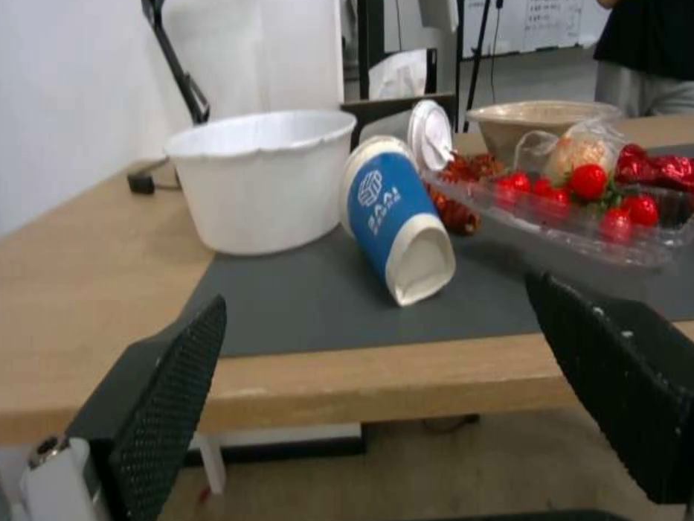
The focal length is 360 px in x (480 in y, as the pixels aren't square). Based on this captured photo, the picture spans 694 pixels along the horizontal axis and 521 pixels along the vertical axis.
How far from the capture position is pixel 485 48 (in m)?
2.376

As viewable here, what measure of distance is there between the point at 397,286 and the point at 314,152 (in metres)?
0.134

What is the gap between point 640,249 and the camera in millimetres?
252

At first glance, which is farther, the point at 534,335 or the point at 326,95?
the point at 326,95

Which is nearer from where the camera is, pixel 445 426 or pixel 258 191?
pixel 258 191

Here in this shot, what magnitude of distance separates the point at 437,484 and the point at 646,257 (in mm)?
891

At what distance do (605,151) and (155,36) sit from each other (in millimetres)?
801

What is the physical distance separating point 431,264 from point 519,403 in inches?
3.85

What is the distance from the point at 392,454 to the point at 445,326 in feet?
3.021

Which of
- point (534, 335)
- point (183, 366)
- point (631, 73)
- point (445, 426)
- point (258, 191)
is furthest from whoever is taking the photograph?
point (631, 73)

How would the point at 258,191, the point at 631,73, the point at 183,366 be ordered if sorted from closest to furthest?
the point at 183,366
the point at 258,191
the point at 631,73

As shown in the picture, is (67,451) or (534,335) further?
(534,335)

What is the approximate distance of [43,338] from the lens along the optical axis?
293 mm

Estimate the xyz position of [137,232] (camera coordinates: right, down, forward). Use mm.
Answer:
(-275, -27, 469)

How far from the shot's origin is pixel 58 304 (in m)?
0.336

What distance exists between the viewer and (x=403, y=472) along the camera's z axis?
1.042 metres

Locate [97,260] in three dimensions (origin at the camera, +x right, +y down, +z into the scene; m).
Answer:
(-0.288, 0.000, 0.410)

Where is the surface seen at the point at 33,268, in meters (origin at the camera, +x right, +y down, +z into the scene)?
(-0.356, 0.006, 0.402)

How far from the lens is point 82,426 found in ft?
0.218

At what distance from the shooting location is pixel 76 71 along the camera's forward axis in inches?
29.48

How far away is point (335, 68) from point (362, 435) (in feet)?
2.593

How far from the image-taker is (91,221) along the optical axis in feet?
1.684

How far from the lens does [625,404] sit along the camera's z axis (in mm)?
76
